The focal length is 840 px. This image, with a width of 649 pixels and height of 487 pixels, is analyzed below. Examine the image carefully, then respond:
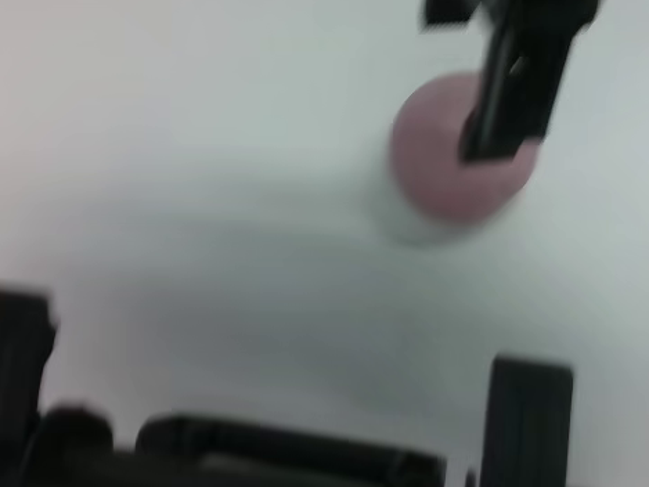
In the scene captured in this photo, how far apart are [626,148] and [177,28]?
0.732ft

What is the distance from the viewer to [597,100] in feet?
1.214

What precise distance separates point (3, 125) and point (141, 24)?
0.085m

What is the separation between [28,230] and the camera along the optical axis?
41.4 centimetres

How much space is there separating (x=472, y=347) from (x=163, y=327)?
0.141m

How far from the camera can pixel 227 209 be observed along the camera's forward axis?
1.317 feet

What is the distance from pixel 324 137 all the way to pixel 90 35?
136 mm

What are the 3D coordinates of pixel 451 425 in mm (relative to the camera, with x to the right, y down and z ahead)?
(53, 76, 357)

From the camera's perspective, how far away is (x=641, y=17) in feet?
1.228

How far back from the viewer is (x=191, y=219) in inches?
15.91

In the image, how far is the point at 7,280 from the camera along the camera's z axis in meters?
0.408

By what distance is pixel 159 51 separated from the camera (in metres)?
0.426

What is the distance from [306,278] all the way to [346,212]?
36mm

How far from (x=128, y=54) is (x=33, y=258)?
111 millimetres

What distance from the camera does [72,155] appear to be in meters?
0.420

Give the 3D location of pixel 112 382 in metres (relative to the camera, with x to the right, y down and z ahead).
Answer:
(-0.095, 0.063, 0.388)

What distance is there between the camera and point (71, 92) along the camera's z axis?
1.407 ft

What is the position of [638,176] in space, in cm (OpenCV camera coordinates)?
(13.4, -2.9, 35.8)
